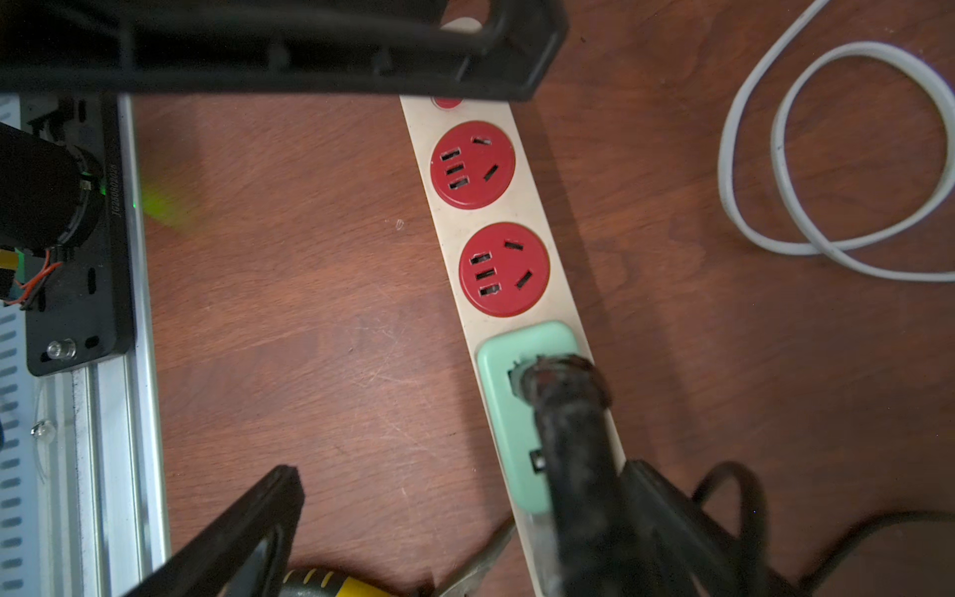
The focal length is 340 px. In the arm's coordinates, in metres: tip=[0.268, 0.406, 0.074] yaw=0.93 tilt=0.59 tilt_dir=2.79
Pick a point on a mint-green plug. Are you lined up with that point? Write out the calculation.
Mint-green plug: pixel (508, 394)
Where the gripper would land: (488, 423)
Offset right in the image ≈ 0.012 m
Offset up in the image ≈ 0.020 m
Image right, in the arm's axes = (cos(yaw), sin(yaw)) = (cos(0.93), sin(0.93)) = (0.598, 0.802)
Image up, in the arm's axes = (-sin(yaw), cos(yaw)) = (-0.802, 0.598)
Move = offset right * image right + offset up * image up = 0.012 * (0.598, 0.802) + 0.020 * (-0.802, 0.598) = (-0.009, 0.022) m
New position = tip + move = (0.268, 0.406) + (-0.009, 0.022) = (0.259, 0.428) m
Length of the move = sqrt((-0.009)^2 + 0.022^2) = 0.024 m
Lined up (within 0.02 m)? 0.024 >= 0.02, so no
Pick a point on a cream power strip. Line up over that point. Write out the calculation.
Cream power strip: pixel (521, 217)
Where the gripper would land: (488, 423)
Offset right in the image ≈ 0.016 m
Offset up in the image ≈ 0.081 m
Image right, in the arm's axes = (cos(yaw), sin(yaw)) = (cos(0.93), sin(0.93)) = (0.598, 0.802)
Image up, in the arm's axes = (-sin(yaw), cos(yaw)) = (-0.802, 0.598)
Move = offset right * image right + offset up * image up = 0.016 * (0.598, 0.802) + 0.081 * (-0.802, 0.598) = (-0.055, 0.061) m
New position = tip + move = (0.268, 0.406) + (-0.055, 0.061) = (0.213, 0.467) m
Length of the move = sqrt((-0.055)^2 + 0.061^2) = 0.082 m
Already lined up (within 0.02 m)? 0.082 >= 0.02, so no
